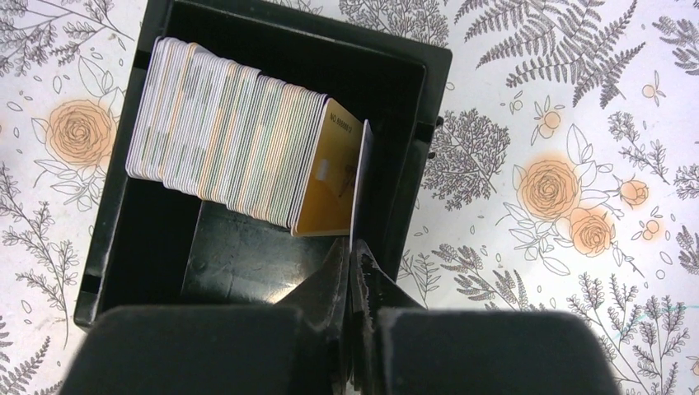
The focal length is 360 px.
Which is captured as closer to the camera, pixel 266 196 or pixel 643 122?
pixel 266 196

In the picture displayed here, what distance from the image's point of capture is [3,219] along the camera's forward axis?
209 mm

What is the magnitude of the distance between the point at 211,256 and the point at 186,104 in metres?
0.11

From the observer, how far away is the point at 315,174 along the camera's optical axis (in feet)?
0.45

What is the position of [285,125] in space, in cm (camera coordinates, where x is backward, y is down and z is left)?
(-13.5, -2.9, 2.6)

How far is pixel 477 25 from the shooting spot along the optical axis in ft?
0.72

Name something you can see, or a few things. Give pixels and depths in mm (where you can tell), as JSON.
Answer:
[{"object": "gold card", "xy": [326, 186], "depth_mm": 149}, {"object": "end card", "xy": [359, 177]}, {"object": "black box", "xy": [247, 251], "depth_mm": 217}]

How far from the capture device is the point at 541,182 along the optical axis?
225 mm

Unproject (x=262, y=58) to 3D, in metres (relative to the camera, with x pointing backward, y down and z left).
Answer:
(-0.157, -0.063, 0.040)

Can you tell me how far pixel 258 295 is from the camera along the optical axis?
21.9 cm

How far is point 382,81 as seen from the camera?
0.15 metres

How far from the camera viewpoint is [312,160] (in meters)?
0.13

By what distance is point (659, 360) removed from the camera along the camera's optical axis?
0.23 meters

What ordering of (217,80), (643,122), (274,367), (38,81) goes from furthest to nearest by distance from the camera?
(643,122), (38,81), (217,80), (274,367)

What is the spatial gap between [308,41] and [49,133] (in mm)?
178

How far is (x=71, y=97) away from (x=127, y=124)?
0.11m

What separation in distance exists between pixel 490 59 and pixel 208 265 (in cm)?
21.5

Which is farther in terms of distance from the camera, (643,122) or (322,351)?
(643,122)
